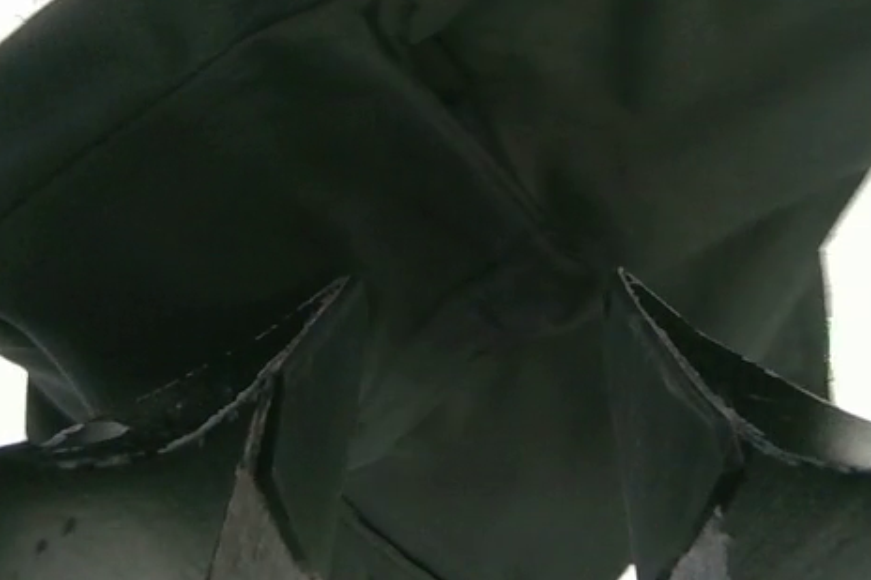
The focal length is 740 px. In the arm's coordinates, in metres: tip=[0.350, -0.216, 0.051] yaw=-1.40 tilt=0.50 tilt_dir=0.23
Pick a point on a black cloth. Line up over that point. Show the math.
Black cloth: at (498, 27)
Going straight down, the gripper lands at: (483, 270)
Error right in the image ≈ 0.003 m
Error up in the image ≈ 0.049 m
Image right, in the arm's axes = (cos(yaw), sin(yaw)) = (cos(-1.40), sin(-1.40)) = (0.170, -0.985)
Image up, in the arm's axes = (-sin(yaw), cos(yaw)) = (0.985, 0.170)
Move = error right × image right + error up × image up = 0.003 × (0.170, -0.985) + 0.049 × (0.985, 0.170) = (0.049, 0.005) m
Goal = tip + move = (0.350, -0.216) + (0.049, 0.005) = (0.399, -0.211) m
Distance to move = √(0.049² + 0.005²) = 0.049 m
Lined up to begin with (within 0.02 m)? 0.049 ≥ 0.02, so no
